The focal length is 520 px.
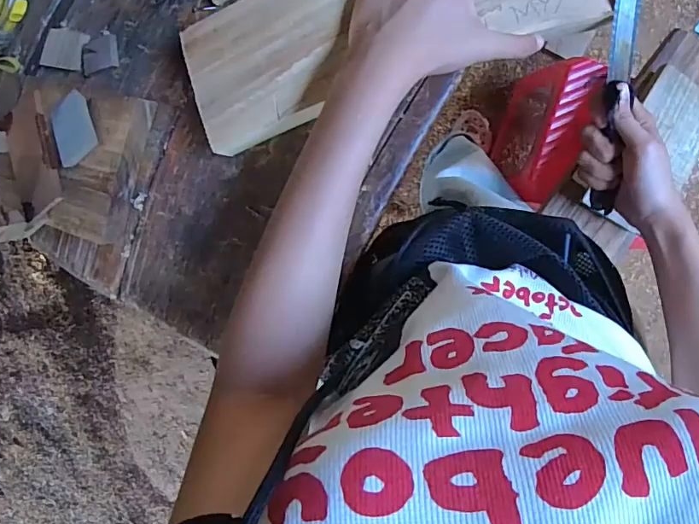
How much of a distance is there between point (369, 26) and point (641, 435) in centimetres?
27.3

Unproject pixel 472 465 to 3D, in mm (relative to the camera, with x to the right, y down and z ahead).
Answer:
(41, 71, 170)

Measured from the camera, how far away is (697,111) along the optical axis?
2.018 feet

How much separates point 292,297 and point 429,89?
182 millimetres

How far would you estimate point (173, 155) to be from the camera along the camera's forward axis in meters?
0.402

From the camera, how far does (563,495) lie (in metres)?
0.154

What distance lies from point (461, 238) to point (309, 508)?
24.9 centimetres

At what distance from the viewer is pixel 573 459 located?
0.164 meters

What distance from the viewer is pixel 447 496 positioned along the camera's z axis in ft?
0.529

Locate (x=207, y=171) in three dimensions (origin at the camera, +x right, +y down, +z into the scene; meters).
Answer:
(-0.115, -0.071, 0.398)

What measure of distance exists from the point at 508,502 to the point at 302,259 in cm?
18.2

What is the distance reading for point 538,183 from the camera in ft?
2.540

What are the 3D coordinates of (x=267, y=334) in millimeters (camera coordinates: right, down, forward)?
(-48, 40, 294)

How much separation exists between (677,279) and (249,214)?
32.8 cm

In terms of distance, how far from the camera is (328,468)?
0.176m

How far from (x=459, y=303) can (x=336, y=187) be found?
0.317ft

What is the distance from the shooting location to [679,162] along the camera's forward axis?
629mm

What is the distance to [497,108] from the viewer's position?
122.5 centimetres
